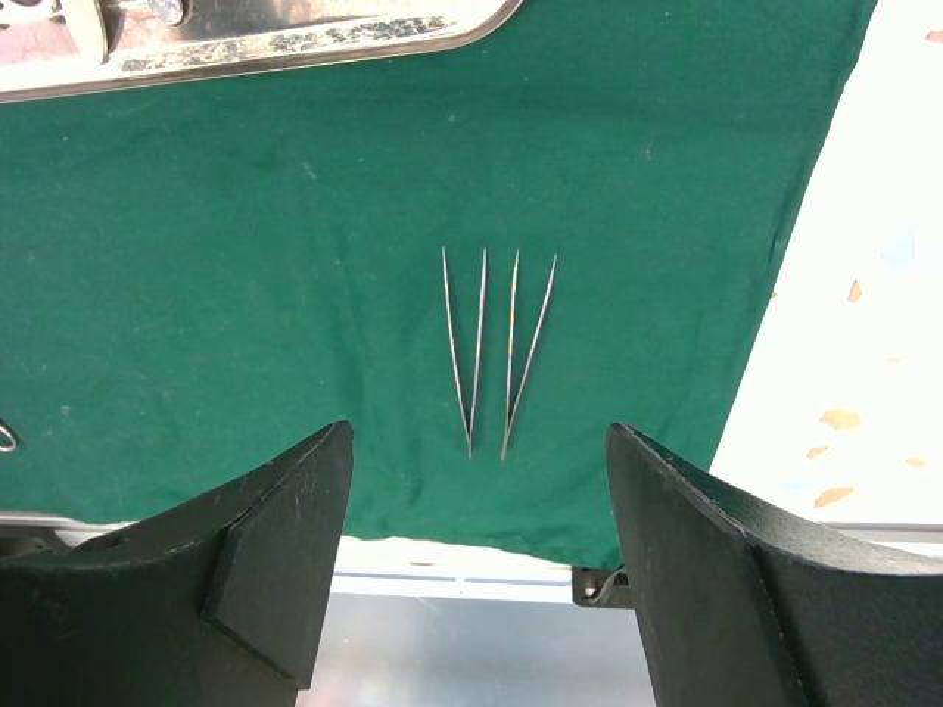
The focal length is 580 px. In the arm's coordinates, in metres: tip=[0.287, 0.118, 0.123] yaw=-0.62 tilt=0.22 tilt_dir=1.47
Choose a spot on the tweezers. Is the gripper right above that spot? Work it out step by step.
Tweezers: at (466, 419)
Going straight down, the gripper lands at: (510, 232)
Gap right in the image ≈ -0.021 m
Gap up in the image ≈ -0.113 m
Image right, in the arm's axes = (cos(yaw), sin(yaw)) = (cos(-0.62), sin(-0.62)) = (0.814, -0.581)
Image up, in the arm's axes = (-sin(yaw), cos(yaw)) = (0.581, 0.814)
Move = gap right · image right + gap up · image up = -0.021 · (0.814, -0.581) + (-0.113) · (0.581, 0.814) = (-0.083, -0.080) m
New position = tip + move = (0.287, 0.118) + (-0.083, -0.080) = (0.204, 0.038) m
Distance to move = √((-0.083)² + (-0.080)²) = 0.115 m
Lined up (within 0.02 m)? 0.115 ≥ 0.02, so no
